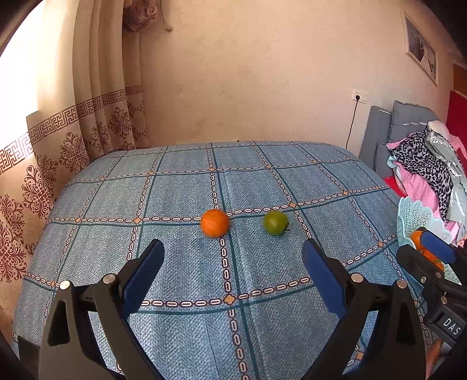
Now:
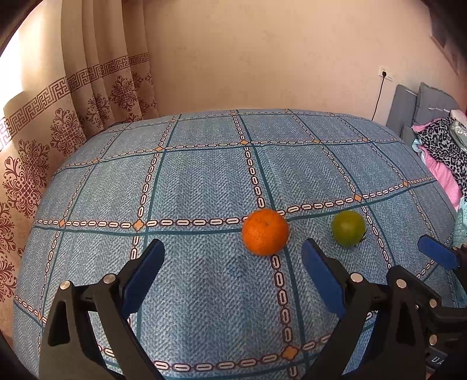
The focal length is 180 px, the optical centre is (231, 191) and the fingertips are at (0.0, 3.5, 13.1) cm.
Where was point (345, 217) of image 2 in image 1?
[273, 216]
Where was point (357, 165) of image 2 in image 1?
[300, 182]
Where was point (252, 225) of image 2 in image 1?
[205, 218]
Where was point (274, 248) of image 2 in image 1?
[219, 231]
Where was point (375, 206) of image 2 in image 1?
[308, 210]
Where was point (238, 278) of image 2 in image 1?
[197, 250]
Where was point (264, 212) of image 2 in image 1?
[214, 210]
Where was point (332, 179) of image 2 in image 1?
[272, 193]
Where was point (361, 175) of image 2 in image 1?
[300, 189]
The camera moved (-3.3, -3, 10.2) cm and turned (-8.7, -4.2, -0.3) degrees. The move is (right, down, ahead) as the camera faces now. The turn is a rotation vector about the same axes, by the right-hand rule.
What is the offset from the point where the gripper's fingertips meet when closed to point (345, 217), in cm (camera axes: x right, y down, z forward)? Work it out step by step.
In image 1: (273, 216)
Lens distortion: too large to triangulate
Depth ≈ 14.2 cm
Right of the camera ≈ 10.6 cm
Down from the camera ≈ 2.4 cm
Offset = (right, down, depth) - fingertips = (10.6, 2.4, 14.2) - (0.0, 3.5, 13.1) = (10.6, -1.1, 1.1) cm
If I closed now, would that point be between the fingertips? no
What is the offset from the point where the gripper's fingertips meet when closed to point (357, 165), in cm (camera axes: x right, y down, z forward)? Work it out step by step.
In image 1: (300, 182)
Lens distortion: too large to triangulate
Depth ≈ 23.1 cm
Right of the camera ≈ 20.0 cm
Down from the camera ≈ -4.2 cm
Offset = (right, down, depth) - fingertips = (20.0, -4.2, 23.1) - (0.0, 3.5, 13.1) = (20.0, -7.7, 10.0) cm
If I closed now, would that point be between the fingertips? no
